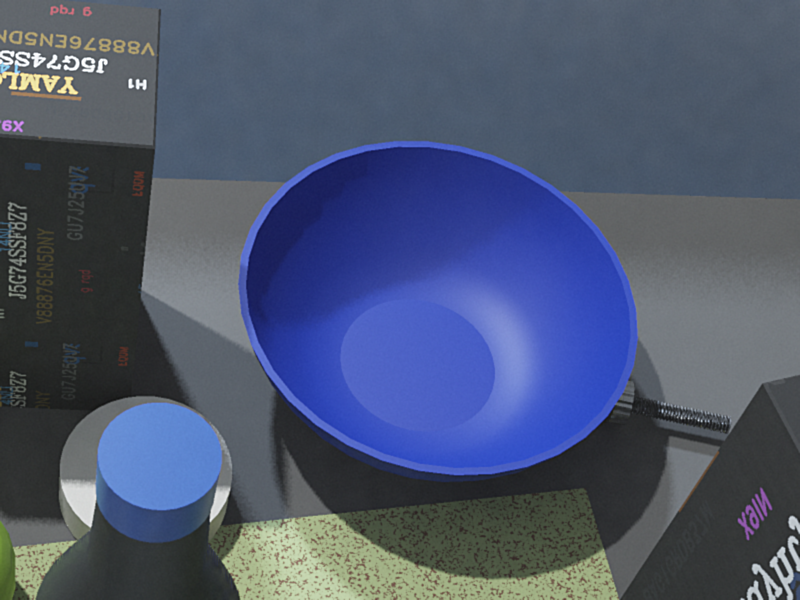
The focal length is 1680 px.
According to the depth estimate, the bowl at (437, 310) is 0.74 meters from the camera.
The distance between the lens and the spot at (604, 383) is 0.68 meters.
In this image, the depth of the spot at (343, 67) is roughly 0.97 meters.
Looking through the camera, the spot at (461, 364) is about 0.72 meters away.
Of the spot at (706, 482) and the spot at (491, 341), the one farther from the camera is the spot at (491, 341).
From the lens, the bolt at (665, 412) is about 0.72 meters away.
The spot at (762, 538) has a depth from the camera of 0.51 meters.
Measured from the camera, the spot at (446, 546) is 0.67 meters away.
